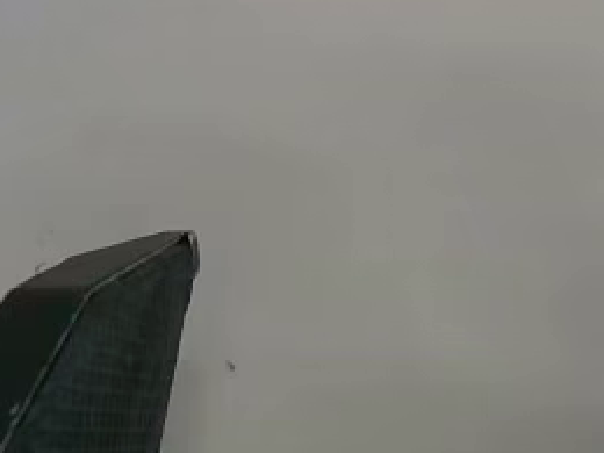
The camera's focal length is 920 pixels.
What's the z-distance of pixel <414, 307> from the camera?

~12.7 cm

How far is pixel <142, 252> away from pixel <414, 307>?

~4.7 cm

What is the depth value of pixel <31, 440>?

~6.7 cm

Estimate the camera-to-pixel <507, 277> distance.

~12.8 cm

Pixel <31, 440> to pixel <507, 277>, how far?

~7.8 cm

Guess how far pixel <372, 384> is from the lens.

~12.2 cm

